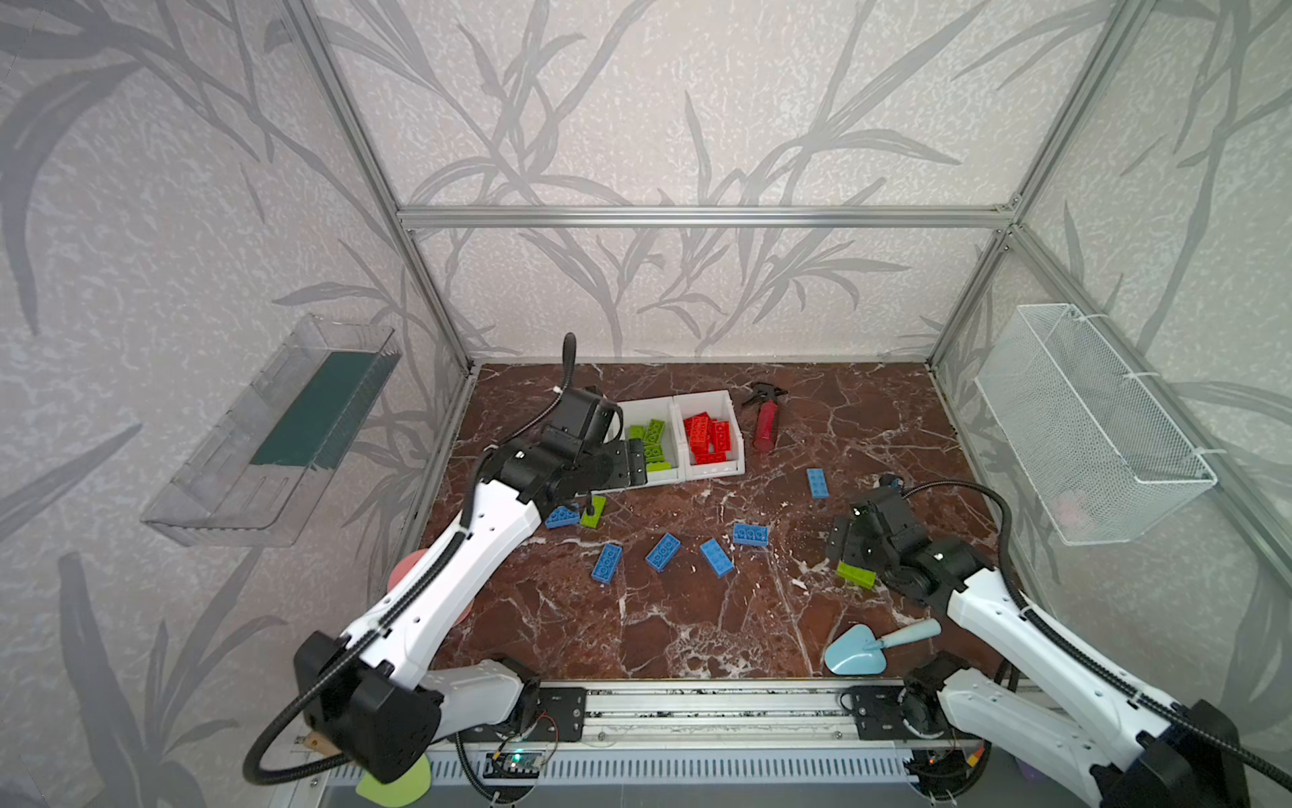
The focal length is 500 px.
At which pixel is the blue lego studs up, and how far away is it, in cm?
(719, 561), 89.3 cm
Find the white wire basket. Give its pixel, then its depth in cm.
(1115, 465), 62.5 cm
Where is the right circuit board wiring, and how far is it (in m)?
(943, 773), 0.733 m
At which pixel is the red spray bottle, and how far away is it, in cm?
(766, 438), 104.4 cm
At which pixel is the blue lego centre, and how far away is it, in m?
(661, 554), 0.896 m
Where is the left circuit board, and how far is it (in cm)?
(494, 763), 71.1 cm
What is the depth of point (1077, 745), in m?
0.49
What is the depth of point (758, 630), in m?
0.83
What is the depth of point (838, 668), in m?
0.80
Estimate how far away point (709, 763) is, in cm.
71.4
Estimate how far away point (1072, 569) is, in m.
0.86
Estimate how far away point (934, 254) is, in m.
1.05
